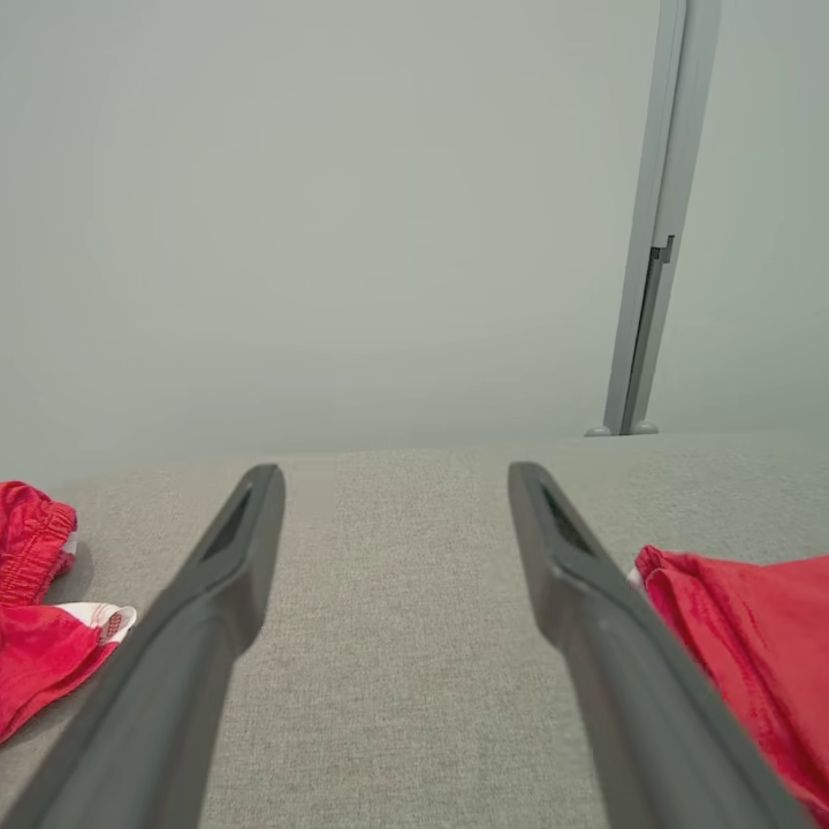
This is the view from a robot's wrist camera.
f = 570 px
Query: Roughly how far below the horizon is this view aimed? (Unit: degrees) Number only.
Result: 24
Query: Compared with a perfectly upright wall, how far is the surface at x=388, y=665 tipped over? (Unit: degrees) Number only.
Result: 90
